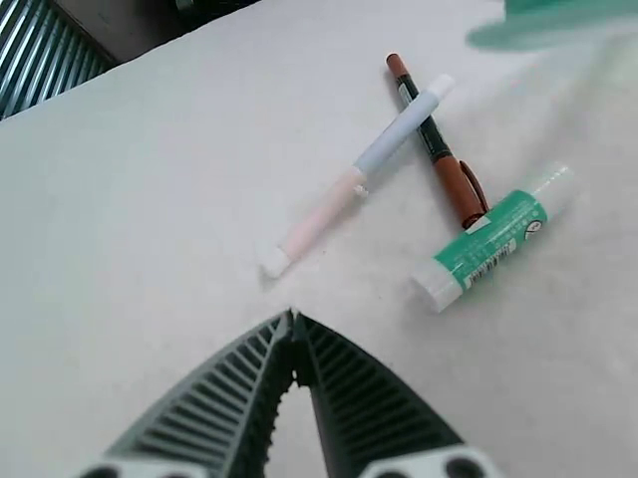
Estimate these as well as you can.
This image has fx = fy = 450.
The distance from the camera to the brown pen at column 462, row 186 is 8.0 in.
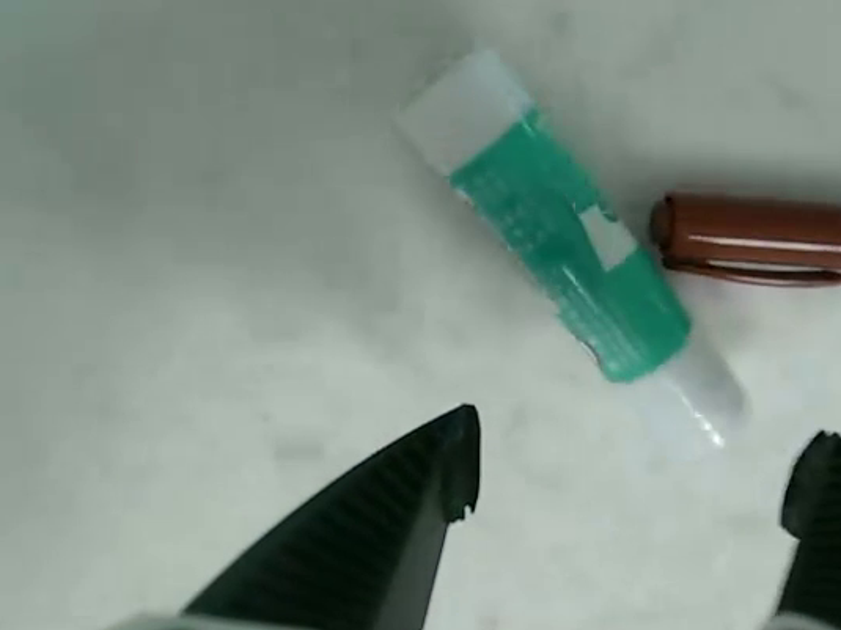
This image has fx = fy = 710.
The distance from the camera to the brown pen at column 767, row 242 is 6.3 in.
